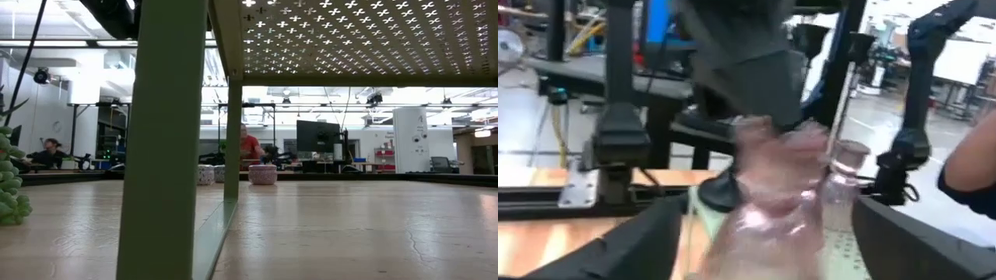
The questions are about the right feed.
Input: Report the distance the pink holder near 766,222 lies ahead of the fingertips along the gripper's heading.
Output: 0.023 m.
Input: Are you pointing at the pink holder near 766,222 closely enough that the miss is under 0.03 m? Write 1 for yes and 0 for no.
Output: 1
